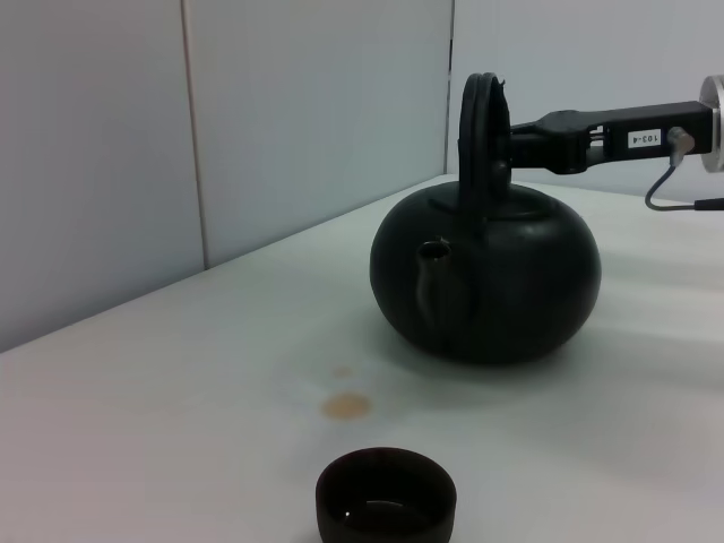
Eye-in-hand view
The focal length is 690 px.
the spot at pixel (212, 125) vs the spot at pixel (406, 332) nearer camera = spot at pixel (406, 332)
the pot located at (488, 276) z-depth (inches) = 14.3
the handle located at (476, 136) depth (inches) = 14.1
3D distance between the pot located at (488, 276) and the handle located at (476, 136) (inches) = 2.9
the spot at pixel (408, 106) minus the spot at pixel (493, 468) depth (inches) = 16.9
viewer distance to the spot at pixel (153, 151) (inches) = 19.1
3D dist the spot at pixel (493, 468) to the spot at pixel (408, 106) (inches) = 19.9
